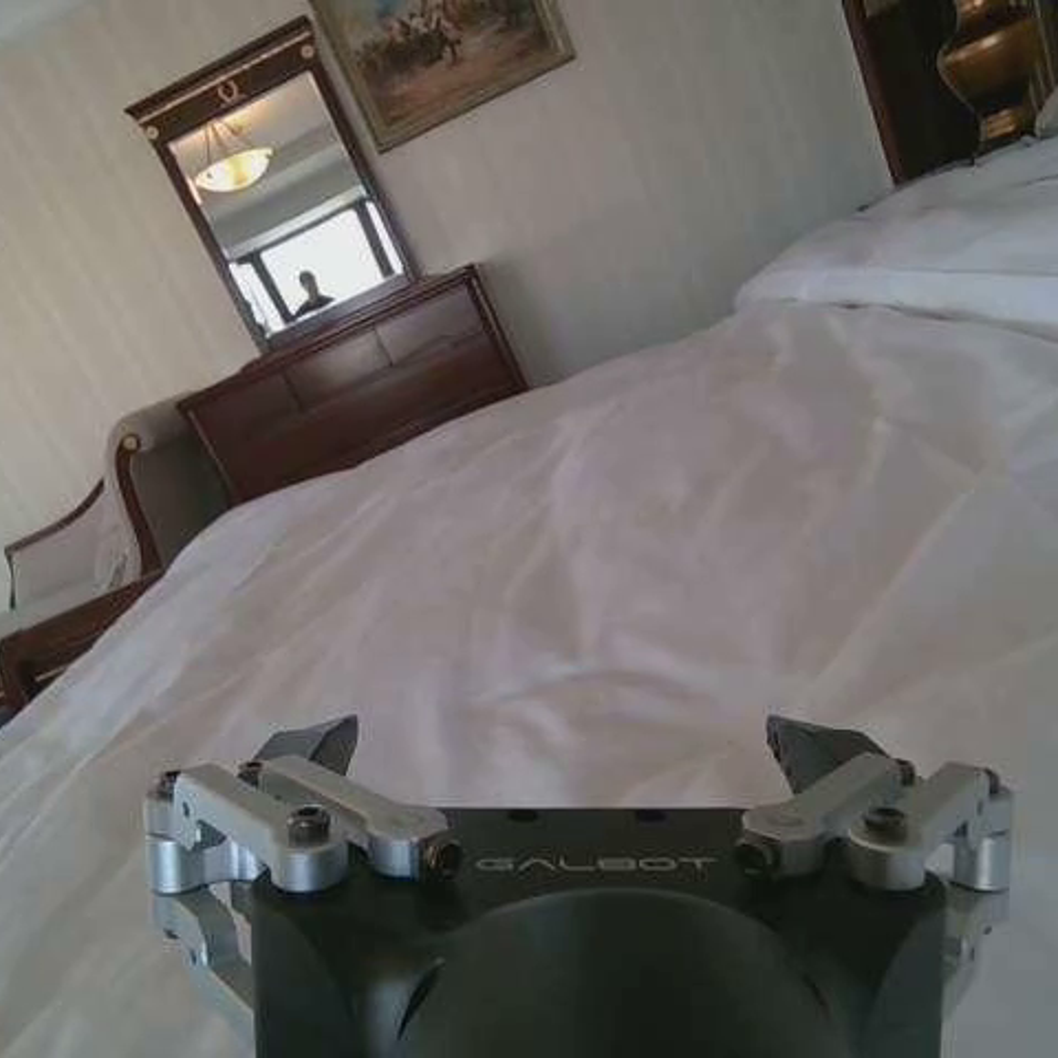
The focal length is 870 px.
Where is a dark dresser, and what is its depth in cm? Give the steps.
Position in the image: (424, 358)
Opposite edges: (207, 451), (496, 324)
Span in the image = √((496 - 207)² + (451 - 324)²) = 316 px
Actual span ≈ 112.1 cm
Distance = focal length × actual span / span in the image = 870 × 112.1 / 316 = 308.6 cm
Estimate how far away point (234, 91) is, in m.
3.100
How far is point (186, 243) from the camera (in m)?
3.318
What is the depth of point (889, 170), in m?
3.190
